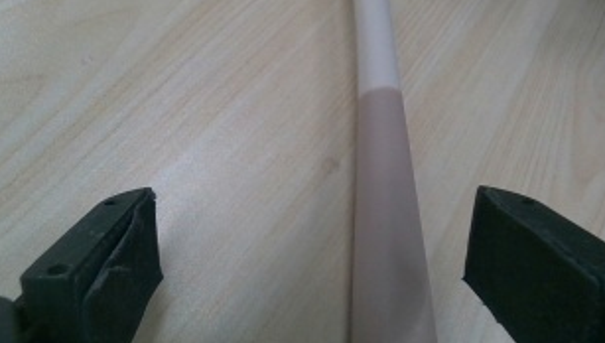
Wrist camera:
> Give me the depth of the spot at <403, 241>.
Maybe 10.6 cm.
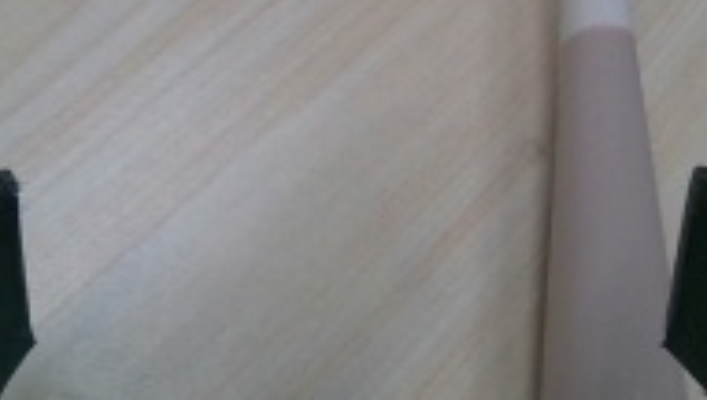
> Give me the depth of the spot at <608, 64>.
Maybe 17.2 cm.
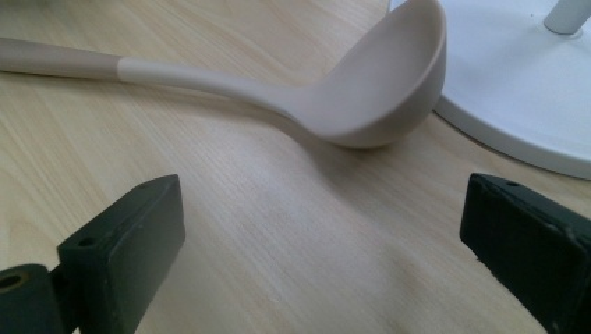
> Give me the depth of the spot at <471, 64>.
Maybe 17.1 cm.
